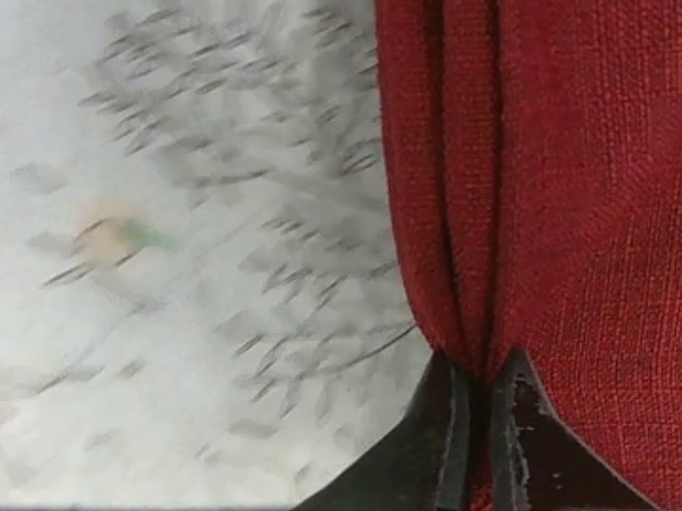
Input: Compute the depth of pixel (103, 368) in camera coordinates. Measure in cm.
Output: 15 centimetres or so.
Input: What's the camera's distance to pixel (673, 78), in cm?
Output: About 12 centimetres from the camera.
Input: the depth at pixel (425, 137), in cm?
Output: Roughly 13 centimetres from the viewpoint.
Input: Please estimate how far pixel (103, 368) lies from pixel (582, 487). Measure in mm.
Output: Close to 96 millimetres.
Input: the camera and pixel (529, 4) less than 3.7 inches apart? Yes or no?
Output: No.
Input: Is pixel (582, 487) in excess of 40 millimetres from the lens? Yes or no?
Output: Yes.
